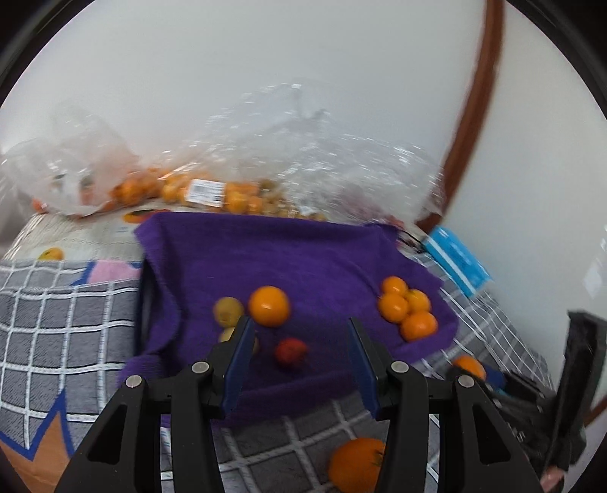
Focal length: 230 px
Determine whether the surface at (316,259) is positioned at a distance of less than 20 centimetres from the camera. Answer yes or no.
No
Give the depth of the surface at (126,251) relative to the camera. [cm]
Roughly 20.8 centimetres
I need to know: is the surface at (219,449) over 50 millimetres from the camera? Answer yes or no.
Yes
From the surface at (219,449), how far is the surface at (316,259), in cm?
Roughly 24.4 centimetres
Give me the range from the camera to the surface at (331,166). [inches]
Roughly 13.9 inches
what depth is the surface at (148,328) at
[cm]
Roughly 13.6 centimetres
